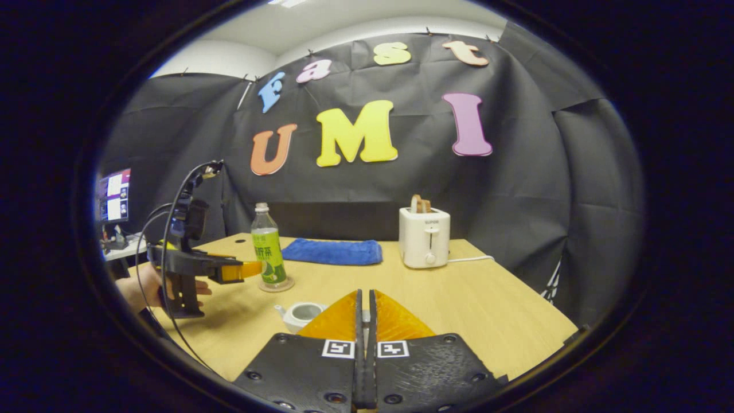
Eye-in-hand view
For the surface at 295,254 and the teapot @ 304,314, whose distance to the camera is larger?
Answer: The surface at 295,254.
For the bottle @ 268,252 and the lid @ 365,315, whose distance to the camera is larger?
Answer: The bottle.
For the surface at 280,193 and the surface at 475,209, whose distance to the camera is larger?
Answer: The surface at 280,193.
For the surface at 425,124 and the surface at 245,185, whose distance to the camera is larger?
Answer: The surface at 245,185.
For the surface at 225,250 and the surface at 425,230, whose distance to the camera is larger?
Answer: The surface at 225,250.
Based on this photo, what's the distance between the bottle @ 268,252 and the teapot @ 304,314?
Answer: 18.7 cm.
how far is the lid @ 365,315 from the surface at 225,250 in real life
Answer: 76.5 cm.
